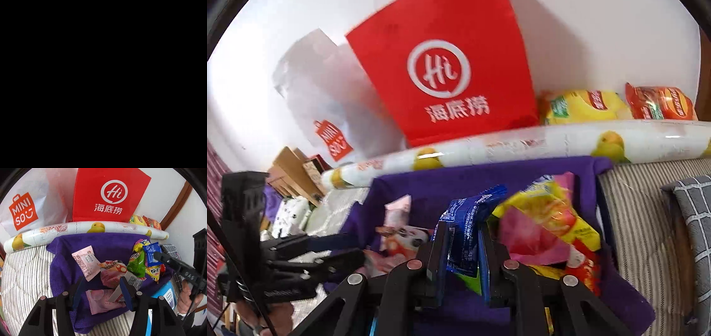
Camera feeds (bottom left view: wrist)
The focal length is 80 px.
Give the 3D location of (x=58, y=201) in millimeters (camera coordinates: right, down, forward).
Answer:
(-119, -156, 153)

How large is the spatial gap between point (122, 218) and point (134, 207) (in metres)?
0.063

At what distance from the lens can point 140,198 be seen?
7.86 inches

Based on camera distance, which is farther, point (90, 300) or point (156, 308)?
point (90, 300)

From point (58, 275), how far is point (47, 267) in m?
0.068

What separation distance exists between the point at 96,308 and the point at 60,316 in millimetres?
90

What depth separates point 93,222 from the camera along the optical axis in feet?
0.670

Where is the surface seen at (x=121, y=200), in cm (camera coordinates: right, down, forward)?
(6.3, -18.3, 19.9)

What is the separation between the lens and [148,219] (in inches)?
15.55

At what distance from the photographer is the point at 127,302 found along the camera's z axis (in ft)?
0.253

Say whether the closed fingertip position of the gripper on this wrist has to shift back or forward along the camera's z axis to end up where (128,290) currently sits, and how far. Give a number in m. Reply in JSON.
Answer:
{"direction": "back", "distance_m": 0.047}

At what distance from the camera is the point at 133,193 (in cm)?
17.9

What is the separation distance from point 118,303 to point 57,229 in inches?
8.56

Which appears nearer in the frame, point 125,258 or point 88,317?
point 88,317

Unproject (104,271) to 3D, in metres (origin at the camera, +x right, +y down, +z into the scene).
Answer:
(0.005, 0.027, 0.155)

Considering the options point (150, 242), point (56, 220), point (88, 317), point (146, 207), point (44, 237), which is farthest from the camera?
point (146, 207)

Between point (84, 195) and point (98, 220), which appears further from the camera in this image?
point (98, 220)

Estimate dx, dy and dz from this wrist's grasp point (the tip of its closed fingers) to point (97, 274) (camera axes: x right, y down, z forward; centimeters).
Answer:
(-1.1, 0.4, 5.0)

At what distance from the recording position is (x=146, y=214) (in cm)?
41.0

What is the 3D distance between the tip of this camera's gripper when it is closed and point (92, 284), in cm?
4.9

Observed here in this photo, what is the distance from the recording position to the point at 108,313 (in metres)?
0.119

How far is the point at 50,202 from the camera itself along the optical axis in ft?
0.424

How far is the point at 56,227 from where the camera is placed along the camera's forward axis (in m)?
0.167

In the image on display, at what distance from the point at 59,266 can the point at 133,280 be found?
144 millimetres

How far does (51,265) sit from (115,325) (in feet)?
0.614

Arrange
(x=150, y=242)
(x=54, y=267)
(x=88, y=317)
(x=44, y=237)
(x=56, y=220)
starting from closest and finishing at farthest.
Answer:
1. (x=88, y=317)
2. (x=54, y=267)
3. (x=44, y=237)
4. (x=56, y=220)
5. (x=150, y=242)

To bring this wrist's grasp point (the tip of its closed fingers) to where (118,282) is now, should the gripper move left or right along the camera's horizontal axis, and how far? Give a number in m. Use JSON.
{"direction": "right", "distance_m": 0.031}
